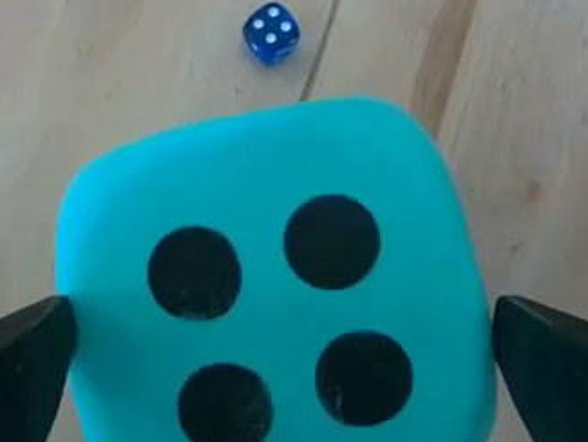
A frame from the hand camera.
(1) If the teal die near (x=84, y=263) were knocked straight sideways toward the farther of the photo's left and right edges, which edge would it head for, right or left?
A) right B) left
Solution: A) right
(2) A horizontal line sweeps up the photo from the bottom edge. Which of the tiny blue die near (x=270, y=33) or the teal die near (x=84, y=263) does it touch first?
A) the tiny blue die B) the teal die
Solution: B) the teal die
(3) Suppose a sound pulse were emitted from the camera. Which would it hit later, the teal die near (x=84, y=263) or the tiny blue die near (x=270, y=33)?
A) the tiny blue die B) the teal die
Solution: A) the tiny blue die
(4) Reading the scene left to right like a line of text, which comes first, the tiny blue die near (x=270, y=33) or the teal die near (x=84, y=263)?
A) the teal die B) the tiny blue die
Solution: A) the teal die
